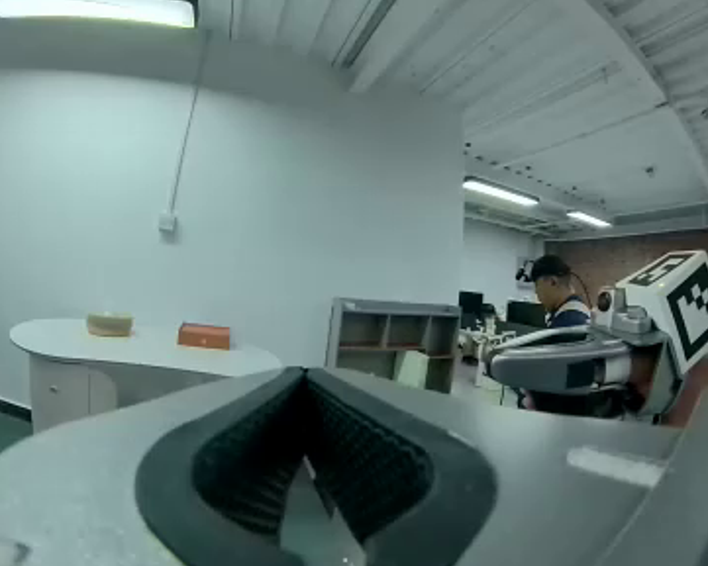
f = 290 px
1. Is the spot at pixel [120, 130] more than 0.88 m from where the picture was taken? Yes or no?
yes
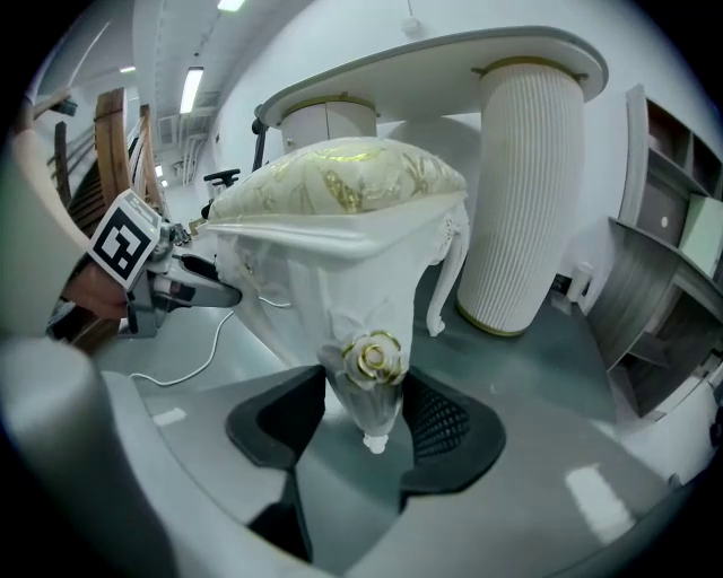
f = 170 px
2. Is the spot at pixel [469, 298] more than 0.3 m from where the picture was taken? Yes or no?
yes
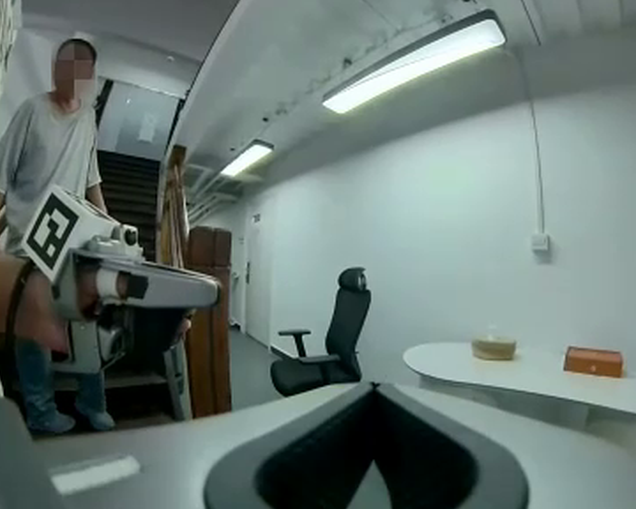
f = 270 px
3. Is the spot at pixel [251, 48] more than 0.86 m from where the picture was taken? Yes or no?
yes
